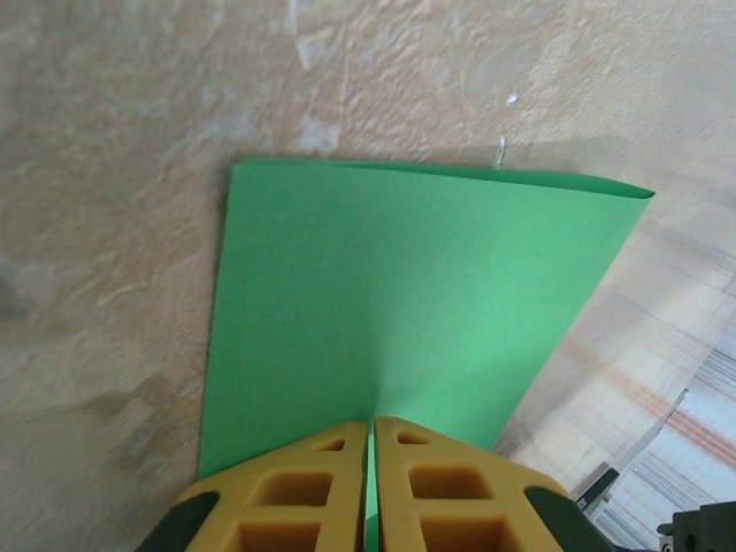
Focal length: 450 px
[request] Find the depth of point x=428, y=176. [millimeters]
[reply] 64 mm.
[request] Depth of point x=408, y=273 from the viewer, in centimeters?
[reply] 7.3 cm.
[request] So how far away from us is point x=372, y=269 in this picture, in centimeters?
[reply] 6.8 cm.
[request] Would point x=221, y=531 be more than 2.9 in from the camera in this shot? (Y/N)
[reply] N.
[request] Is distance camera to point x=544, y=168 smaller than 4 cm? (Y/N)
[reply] N.
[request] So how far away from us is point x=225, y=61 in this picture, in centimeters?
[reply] 4.2 cm.
